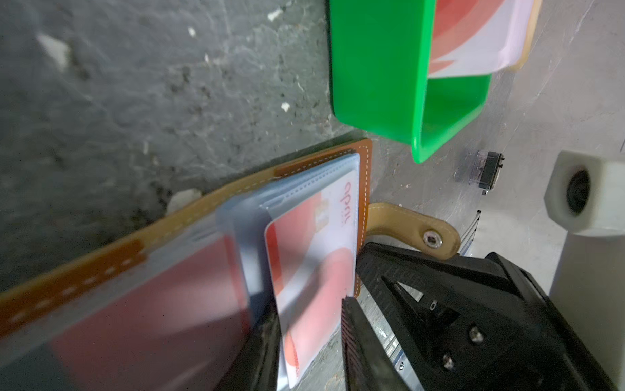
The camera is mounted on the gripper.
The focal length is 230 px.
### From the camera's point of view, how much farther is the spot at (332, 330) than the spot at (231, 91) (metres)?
Around 0.065 m, I think.

